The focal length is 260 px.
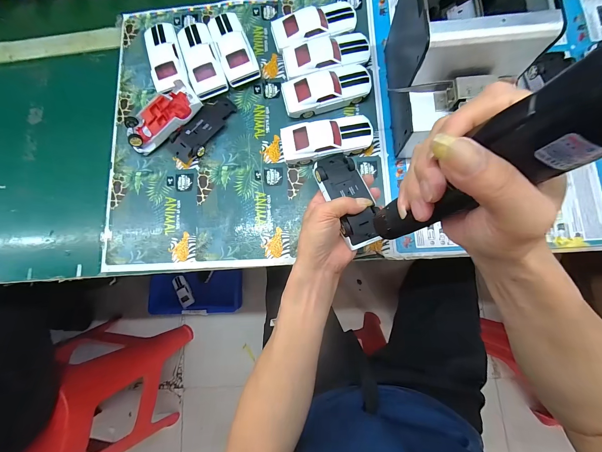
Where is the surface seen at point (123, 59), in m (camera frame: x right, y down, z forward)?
(-0.307, -0.287, 0.447)

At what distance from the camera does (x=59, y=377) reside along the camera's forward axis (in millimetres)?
626

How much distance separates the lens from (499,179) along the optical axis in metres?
0.120

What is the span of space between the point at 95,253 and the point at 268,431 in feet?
1.155

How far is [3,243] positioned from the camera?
418mm

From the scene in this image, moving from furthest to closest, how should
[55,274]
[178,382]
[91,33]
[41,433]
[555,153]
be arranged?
[178,382] > [41,433] > [91,33] > [55,274] > [555,153]

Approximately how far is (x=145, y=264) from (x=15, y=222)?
0.239 m

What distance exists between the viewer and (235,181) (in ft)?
1.304

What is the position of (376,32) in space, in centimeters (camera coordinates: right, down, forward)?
(12.1, -31.4, 42.0)

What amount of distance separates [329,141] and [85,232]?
40.1cm

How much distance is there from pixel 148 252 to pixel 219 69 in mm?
299

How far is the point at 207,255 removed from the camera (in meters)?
0.384

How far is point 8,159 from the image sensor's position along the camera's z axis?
427 millimetres

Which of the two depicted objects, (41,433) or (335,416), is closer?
(335,416)

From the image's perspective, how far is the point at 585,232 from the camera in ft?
1.132

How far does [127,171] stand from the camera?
416mm

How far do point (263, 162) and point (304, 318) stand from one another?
23.5cm

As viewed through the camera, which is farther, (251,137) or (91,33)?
(91,33)

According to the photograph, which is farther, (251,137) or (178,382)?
(178,382)

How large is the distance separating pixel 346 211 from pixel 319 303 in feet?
0.374

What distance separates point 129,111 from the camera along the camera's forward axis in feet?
1.403

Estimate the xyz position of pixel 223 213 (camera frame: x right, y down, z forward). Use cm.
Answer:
(-11.7, -2.0, 39.3)

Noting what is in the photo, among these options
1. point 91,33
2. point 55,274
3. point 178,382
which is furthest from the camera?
point 178,382
